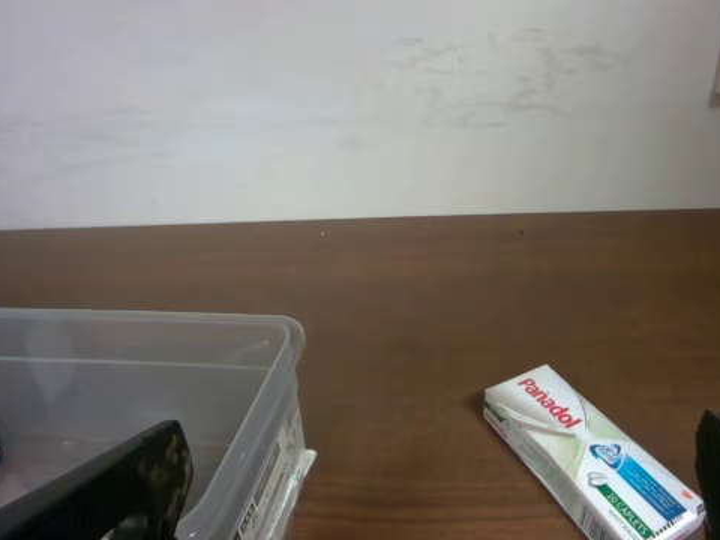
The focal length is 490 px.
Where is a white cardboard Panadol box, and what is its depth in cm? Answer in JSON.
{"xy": [623, 497], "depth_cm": 23.7}
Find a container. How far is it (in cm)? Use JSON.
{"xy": [78, 375], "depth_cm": 28.9}
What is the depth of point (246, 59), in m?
0.538
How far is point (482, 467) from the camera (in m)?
0.292
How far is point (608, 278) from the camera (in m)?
0.480
